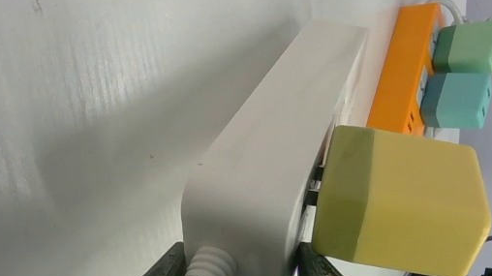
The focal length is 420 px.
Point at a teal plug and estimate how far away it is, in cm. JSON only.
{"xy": [458, 90], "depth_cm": 32.9}
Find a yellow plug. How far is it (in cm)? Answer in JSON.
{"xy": [404, 215], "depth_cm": 11.1}
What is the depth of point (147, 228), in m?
0.17
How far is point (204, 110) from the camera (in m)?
0.18
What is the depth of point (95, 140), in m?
0.14
